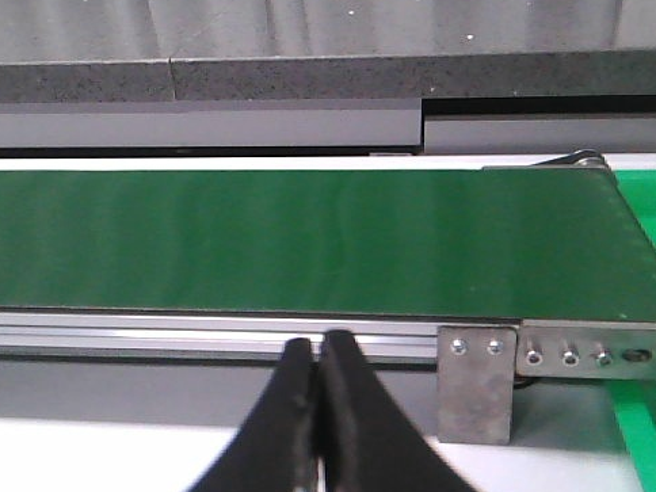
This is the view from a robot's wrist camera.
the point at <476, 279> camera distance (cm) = 31
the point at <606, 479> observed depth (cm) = 30
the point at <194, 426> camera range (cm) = 34
